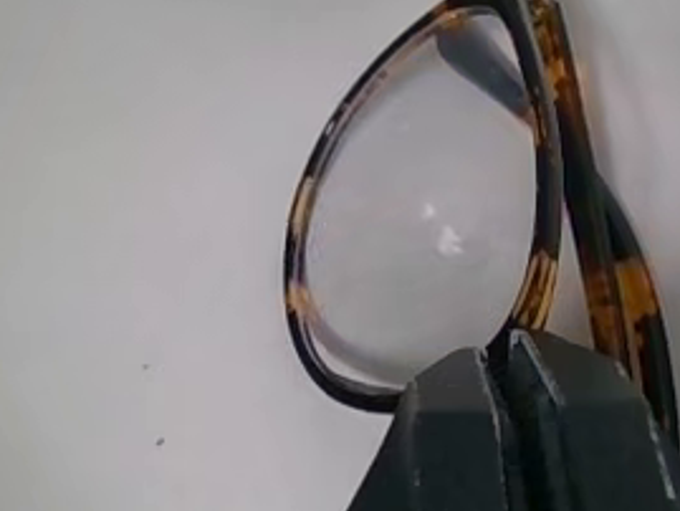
Tell me which of the surface at (145,233) and the surface at (489,282) sits nearer to the lens. surface at (489,282)
Depth to the surface at (643,216), please. (Unit: millimeters) 129
Would you say the surface at (645,289) or the surface at (175,307) is farther from the camera? surface at (175,307)
For this image, determine the depth of the surface at (127,325). (Unit: millimeters) 153
Give me the depth of the surface at (340,120). (Unit: millimeters) 146
What's the spatial distance between the surface at (489,282) and the surface at (145,233)? (Unit: millimeters) 58
If you measured straight from the surface at (645,289) to the surface at (175,307) with a ruler, what would you get? (Unit: millimeters) 69
